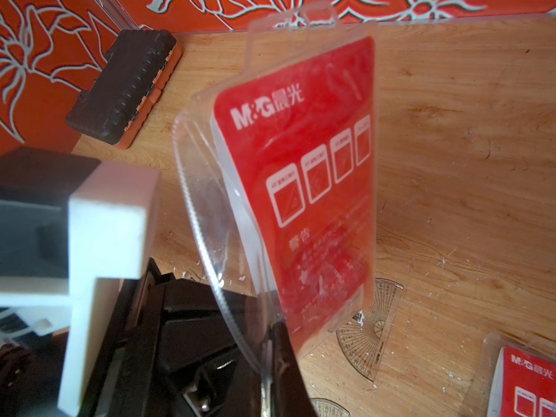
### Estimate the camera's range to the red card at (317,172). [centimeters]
9.7 centimeters

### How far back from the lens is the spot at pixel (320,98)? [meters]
0.089 meters

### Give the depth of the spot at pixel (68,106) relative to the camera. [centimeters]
58.2 centimeters

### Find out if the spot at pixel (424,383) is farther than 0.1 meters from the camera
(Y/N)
Y

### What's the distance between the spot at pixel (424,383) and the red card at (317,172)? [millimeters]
262 millimeters

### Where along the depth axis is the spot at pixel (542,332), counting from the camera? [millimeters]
230 millimeters

